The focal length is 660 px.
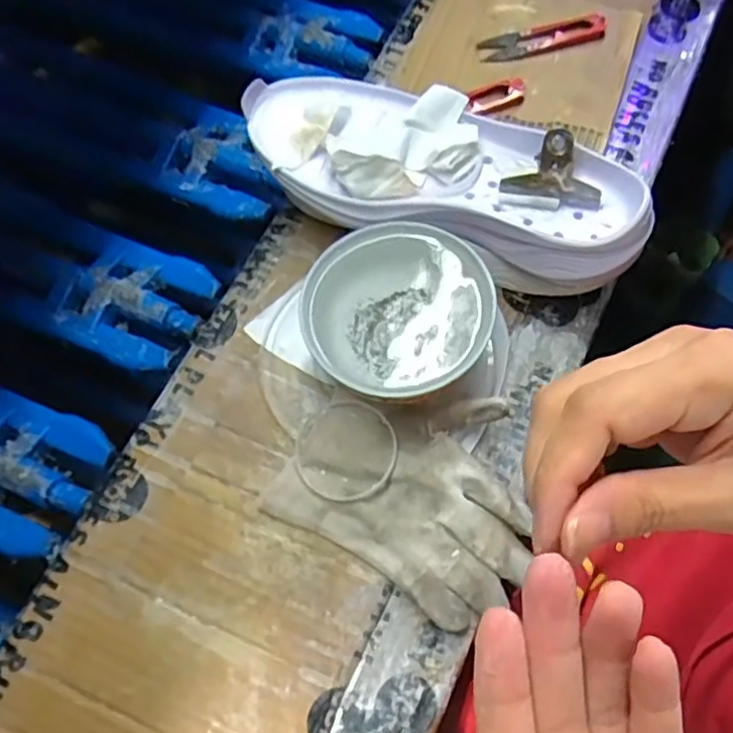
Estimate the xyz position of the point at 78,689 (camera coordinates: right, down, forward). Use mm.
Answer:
(-153, 176, 367)

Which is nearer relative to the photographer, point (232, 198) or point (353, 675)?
point (353, 675)

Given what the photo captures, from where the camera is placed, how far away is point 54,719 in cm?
36.1

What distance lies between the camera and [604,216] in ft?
1.309

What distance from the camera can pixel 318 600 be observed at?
0.371 m

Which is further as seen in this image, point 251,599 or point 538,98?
point 538,98

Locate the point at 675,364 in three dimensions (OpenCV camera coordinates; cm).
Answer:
(8.8, -0.1, 17.9)

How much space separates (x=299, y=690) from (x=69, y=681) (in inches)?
4.92

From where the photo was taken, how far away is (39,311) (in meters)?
0.521

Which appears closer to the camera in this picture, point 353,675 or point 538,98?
point 353,675

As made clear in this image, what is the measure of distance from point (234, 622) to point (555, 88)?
1.441ft

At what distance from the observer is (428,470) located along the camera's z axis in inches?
15.08

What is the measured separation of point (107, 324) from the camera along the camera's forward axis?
513mm

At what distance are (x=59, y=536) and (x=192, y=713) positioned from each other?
0.504 feet

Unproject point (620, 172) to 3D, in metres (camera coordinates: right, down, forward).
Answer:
(0.156, -0.117, 0.395)

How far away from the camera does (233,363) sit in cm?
43.9

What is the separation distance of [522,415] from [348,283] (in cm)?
13.8

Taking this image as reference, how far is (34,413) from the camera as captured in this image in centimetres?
48.1

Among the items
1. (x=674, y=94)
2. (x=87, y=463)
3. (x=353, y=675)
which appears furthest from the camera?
(x=674, y=94)

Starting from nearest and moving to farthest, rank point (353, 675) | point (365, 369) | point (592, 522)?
1. point (592, 522)
2. point (353, 675)
3. point (365, 369)

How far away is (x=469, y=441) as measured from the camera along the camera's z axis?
1.327ft

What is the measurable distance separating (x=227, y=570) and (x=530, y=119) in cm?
37.7

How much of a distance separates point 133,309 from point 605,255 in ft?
1.077
